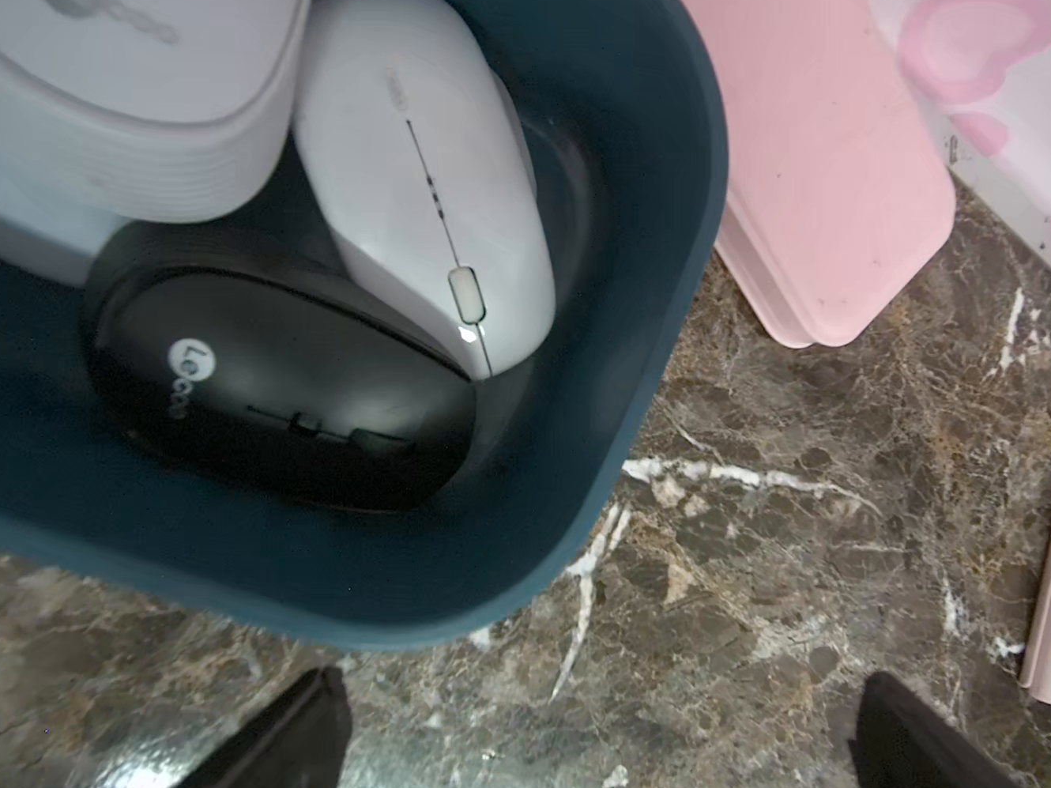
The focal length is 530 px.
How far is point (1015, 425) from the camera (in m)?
0.27
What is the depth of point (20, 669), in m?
0.15
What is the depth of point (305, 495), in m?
0.15
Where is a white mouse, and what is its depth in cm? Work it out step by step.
Pixel: (405, 124)
Opposite edges: (324, 217), (522, 141)
Apparent size = √((522 − 324)² + (217 − 141)²) = 212 px
True size ≈ 6.1 cm
Depth = focal length × true size / apparent size = 530 × 6.1 / 212 = 15.2 cm
